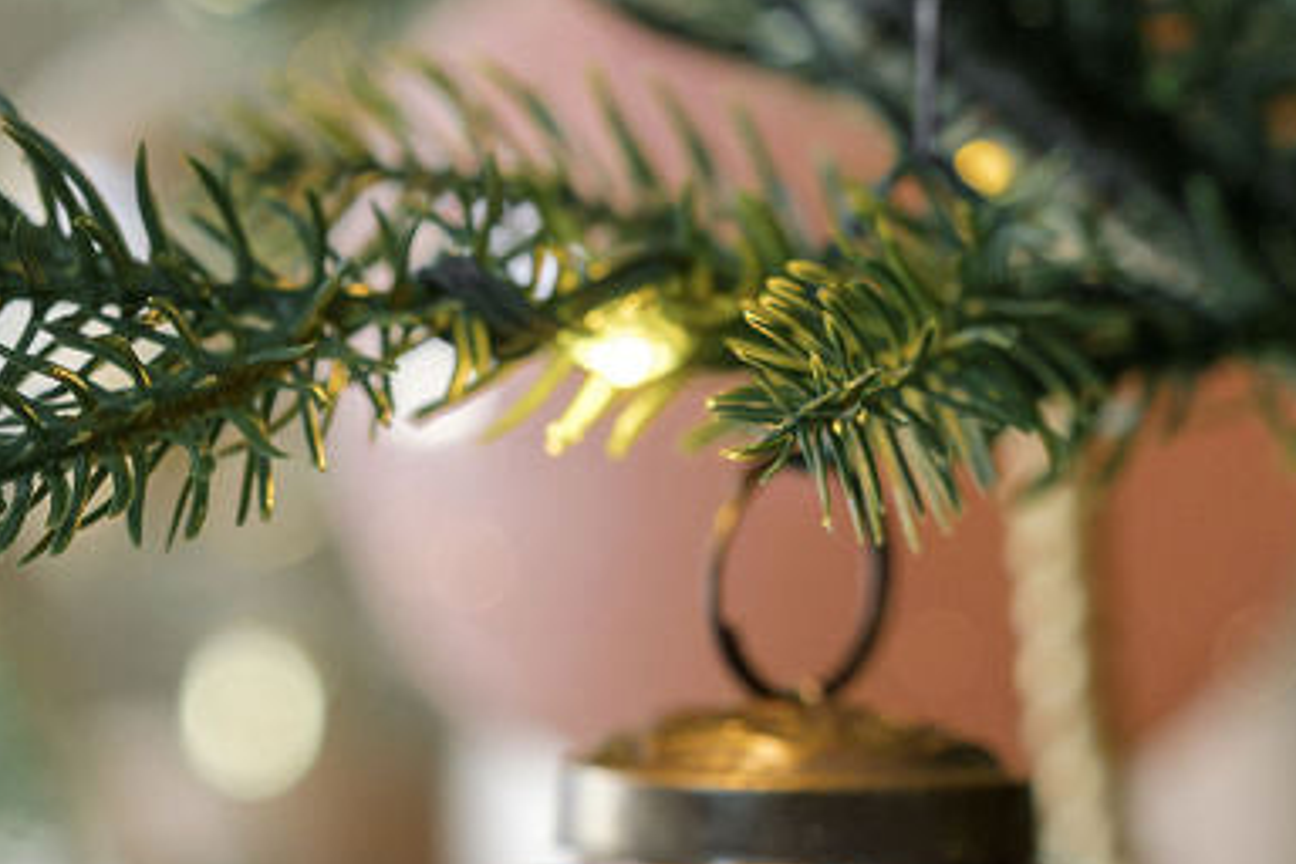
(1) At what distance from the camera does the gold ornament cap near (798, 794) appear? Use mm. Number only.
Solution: 267
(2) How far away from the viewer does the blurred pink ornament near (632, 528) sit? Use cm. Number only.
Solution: 39.5
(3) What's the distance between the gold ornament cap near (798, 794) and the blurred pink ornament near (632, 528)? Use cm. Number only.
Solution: 13.1
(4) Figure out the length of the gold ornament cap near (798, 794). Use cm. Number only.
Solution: 2.3
